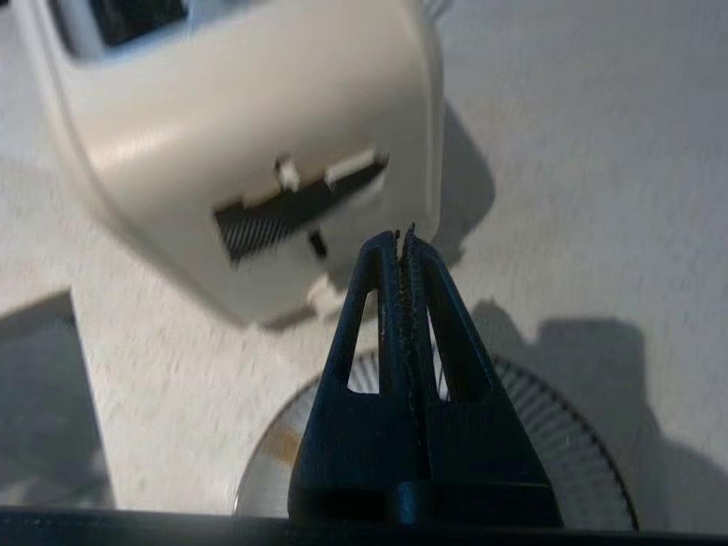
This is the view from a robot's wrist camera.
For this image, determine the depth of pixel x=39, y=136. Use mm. 348 millimeters
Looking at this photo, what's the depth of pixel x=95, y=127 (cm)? 14.1 centimeters
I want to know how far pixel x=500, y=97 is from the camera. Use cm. 33.3 centimeters
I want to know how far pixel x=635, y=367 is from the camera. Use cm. 27.0 centimeters
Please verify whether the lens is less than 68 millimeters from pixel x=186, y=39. no
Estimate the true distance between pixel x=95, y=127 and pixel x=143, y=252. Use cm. 4.3 centimeters
